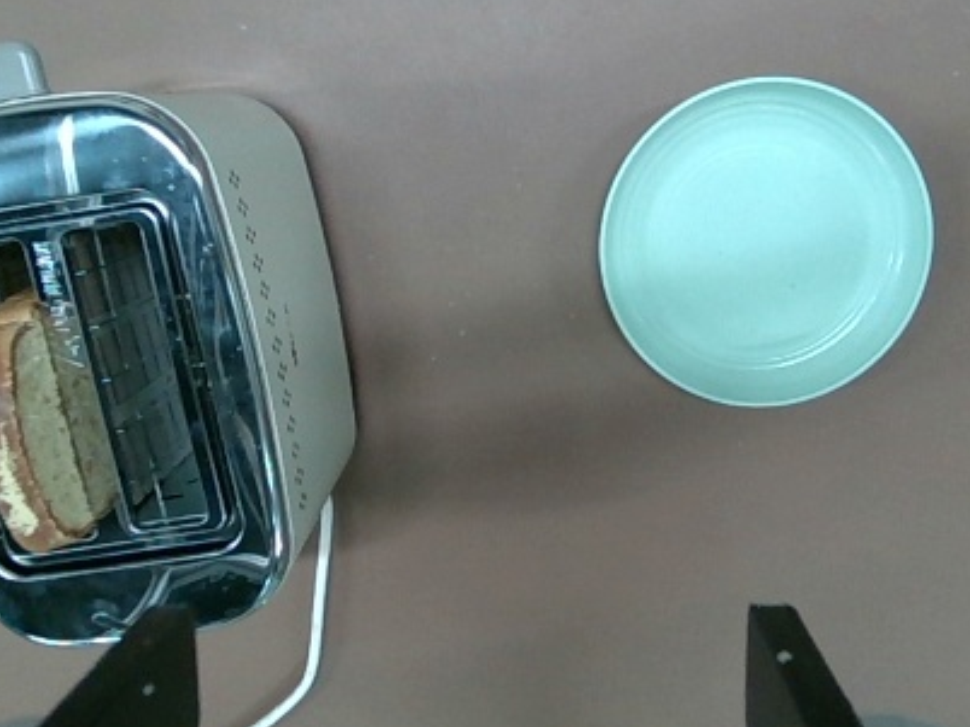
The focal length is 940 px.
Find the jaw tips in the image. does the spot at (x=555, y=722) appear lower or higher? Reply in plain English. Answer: In the image, the spot at (x=555, y=722) appears lower than the jaw tips.
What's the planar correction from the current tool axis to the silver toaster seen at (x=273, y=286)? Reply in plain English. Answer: That's 0.116 m to the left and 0.029 m up.
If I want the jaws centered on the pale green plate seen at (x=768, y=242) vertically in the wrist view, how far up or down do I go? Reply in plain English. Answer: 0.044 m up.
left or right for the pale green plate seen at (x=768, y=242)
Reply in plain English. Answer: Looks like right.
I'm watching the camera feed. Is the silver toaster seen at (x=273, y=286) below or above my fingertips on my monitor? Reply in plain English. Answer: In the picture, the silver toaster seen at (x=273, y=286) is above the fingertips.
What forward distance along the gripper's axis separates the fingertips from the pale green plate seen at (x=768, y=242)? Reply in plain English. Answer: Approx. 0.415 m.
